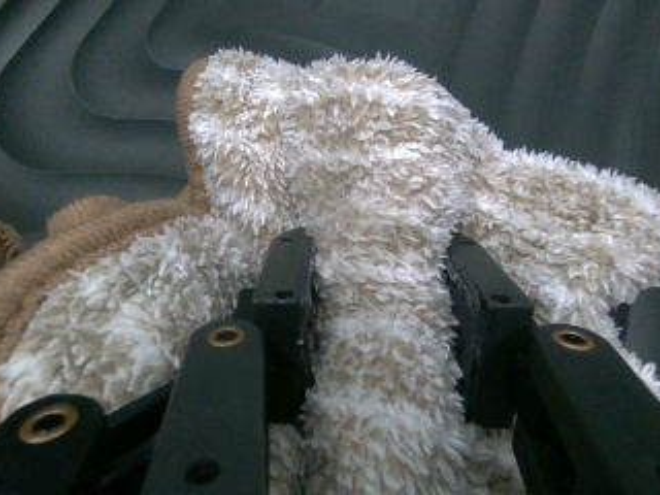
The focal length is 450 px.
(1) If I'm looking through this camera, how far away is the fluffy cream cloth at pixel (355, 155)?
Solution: 12 cm from the camera.
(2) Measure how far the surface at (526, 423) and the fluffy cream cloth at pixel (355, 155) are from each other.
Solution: Roughly 7 cm.
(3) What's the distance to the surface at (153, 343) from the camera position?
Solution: That's 9 cm.
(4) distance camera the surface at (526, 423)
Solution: Around 7 cm.
